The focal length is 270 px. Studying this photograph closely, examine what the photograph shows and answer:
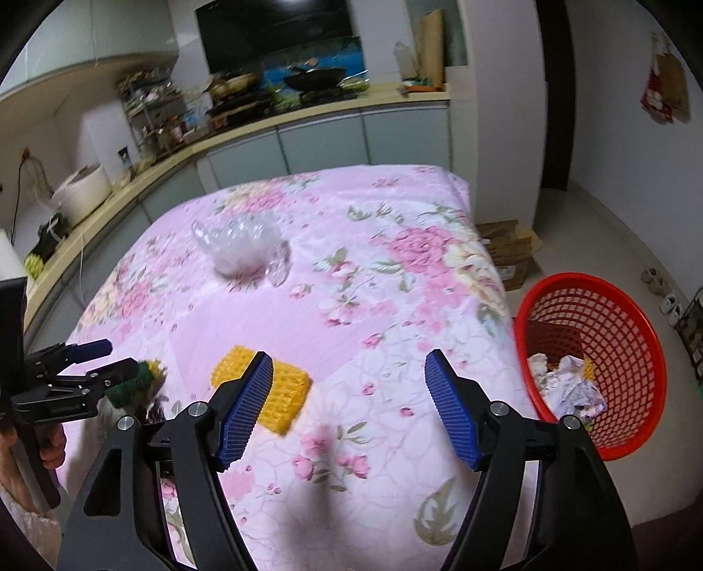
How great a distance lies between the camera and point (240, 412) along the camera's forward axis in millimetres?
78

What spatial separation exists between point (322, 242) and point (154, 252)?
0.341 metres

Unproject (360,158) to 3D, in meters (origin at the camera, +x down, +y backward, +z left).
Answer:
(-0.569, -1.088, -0.049)

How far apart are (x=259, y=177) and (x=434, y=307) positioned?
1161mm

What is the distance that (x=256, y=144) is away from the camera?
1.015 meters

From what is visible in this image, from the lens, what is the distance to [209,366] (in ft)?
0.706

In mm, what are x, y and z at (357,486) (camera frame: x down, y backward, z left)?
(117, -129, -5)

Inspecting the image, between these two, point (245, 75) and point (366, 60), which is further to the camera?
point (366, 60)

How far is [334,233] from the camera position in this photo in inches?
12.88

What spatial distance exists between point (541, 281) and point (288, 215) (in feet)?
1.132

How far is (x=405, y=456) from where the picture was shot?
0.137m

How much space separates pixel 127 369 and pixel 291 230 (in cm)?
26.5

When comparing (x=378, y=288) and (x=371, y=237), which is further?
(x=371, y=237)

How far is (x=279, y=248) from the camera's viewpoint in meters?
0.301

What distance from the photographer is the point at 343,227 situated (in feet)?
1.090

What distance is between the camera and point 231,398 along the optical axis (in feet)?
0.261

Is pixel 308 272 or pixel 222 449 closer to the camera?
pixel 222 449
